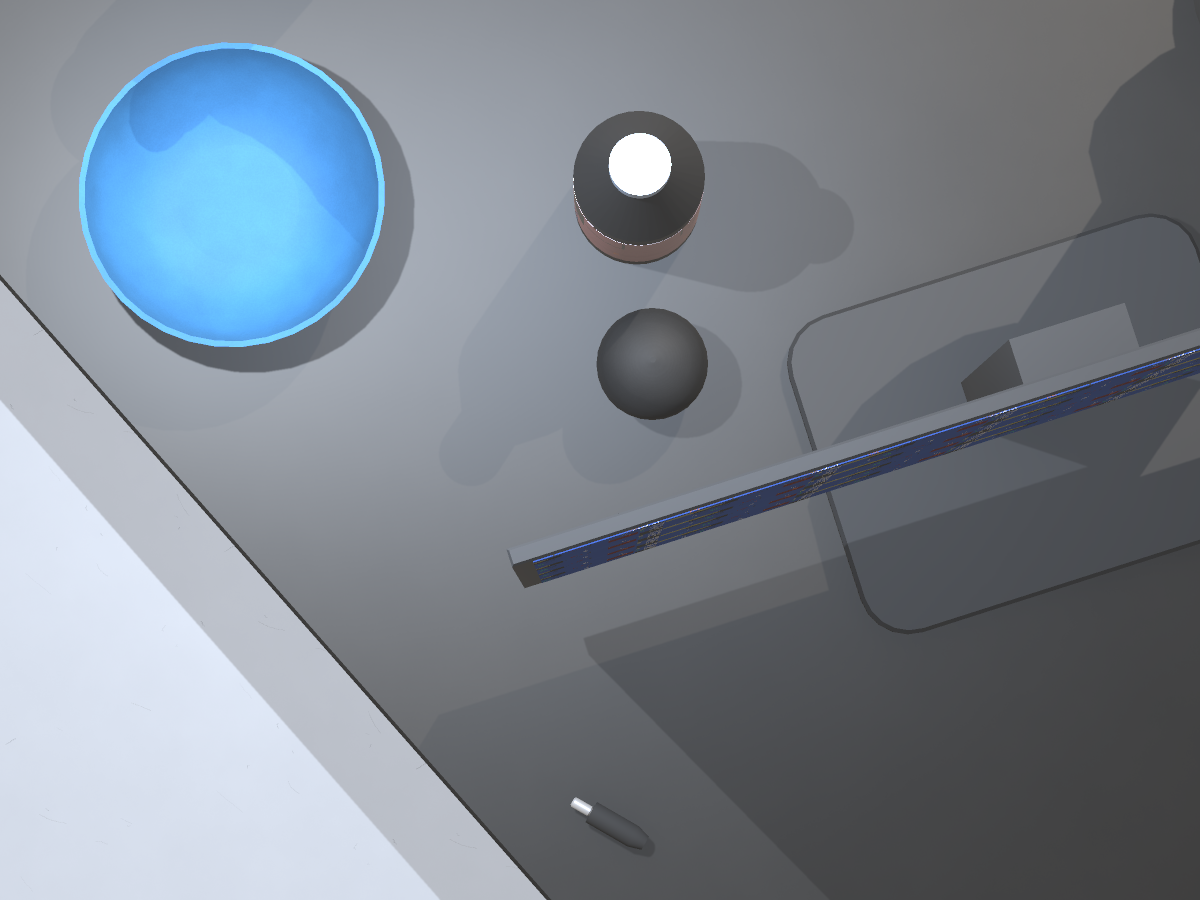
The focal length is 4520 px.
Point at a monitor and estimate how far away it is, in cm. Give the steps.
Pixel: (997, 488)
Edge pixels: (825, 314), (926, 630)
Apparent size = √((926 − 825)² + (630 − 314)²) = 332 px
Physical size ≈ 17.0 cm
Distance from the camera = focal length × physical size ÷ apparent size = 4520 × 17.0 ÷ 332 = 231.4 cm
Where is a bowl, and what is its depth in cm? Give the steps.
Pixel: (231, 194)
Edge pixels: (79, 195), (383, 195)
Apparent size = 383 − 79 = 304 px
Physical size ≈ 15.3 cm
Distance from the camera = focal length × physical size ÷ apparent size = 4520 × 15.3 ÷ 304 = 227.5 cm
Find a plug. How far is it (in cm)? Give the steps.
Pixel: (612, 824)
Edge pixels: (572, 801), (644, 842)
Apparent size = √((644 − 572)² + (842 − 801)²) = 83 px
Physical size ≈ 4.2 cm
Distance from the camera = focal length × physical size ÷ apparent size = 4520 × 4.2 ÷ 83 = 228.7 cm
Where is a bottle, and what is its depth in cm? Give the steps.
Pixel: (638, 187)
Edge pixels: (574, 188), (703, 188)
Apparent size = 703 − 574 = 129 px
Physical size ≈ 6.3 cm
Distance from the camera = focal length × physical size ÷ apparent size = 4520 × 6.3 ÷ 129 = 220.7 cm
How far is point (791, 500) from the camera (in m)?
2.183
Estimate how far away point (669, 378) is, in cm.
226.9
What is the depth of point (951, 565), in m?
2.308
